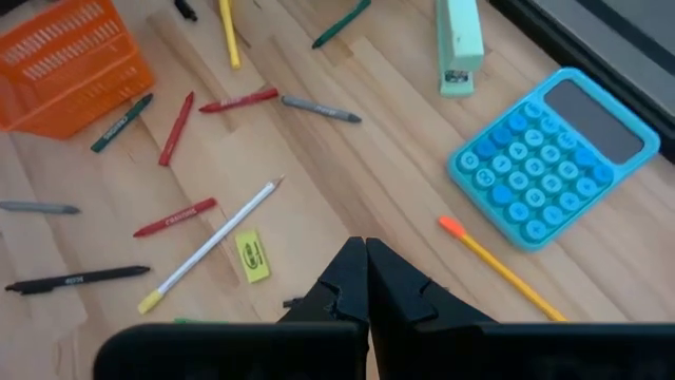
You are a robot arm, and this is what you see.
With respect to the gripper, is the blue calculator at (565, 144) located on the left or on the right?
right
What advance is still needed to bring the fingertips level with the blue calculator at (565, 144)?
0.200m
